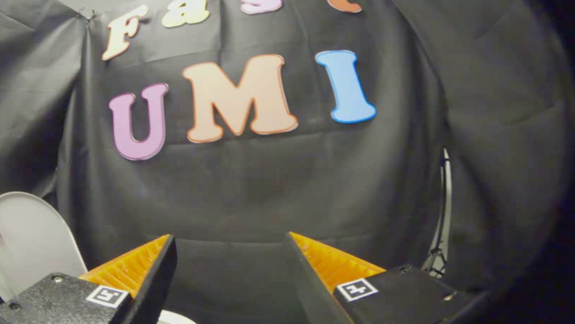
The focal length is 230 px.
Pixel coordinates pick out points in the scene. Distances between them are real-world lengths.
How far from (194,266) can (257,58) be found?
32.82 inches

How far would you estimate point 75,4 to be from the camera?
2.037 feet

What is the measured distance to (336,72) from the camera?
2.374 feet

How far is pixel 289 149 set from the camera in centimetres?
69.0

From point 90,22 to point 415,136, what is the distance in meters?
1.842

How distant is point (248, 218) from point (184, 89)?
1.789 feet

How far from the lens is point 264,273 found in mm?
623

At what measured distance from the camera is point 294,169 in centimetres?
68.2

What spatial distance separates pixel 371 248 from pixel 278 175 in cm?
40.9

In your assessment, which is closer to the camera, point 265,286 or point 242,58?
point 265,286

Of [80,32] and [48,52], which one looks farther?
[80,32]

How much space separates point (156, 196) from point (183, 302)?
45.6 cm

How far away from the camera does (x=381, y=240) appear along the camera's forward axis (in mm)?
652

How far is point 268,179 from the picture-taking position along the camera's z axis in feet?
2.221

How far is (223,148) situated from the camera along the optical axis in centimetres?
68.8

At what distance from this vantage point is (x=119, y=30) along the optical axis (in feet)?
2.373

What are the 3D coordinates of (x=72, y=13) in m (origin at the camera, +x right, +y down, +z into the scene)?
(-1.222, -1.006, 0.587)

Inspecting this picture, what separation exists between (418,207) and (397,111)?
0.376 meters

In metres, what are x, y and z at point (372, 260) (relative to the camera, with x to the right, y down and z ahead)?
(0.296, 0.367, 0.642)

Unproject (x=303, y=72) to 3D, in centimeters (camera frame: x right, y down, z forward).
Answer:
(6.6, -33.6, 71.8)
